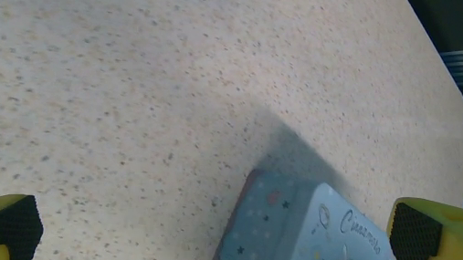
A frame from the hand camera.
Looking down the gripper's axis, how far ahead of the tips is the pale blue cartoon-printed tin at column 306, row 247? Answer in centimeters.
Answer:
Approx. 11.7 cm.
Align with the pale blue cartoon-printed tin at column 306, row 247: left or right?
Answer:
right
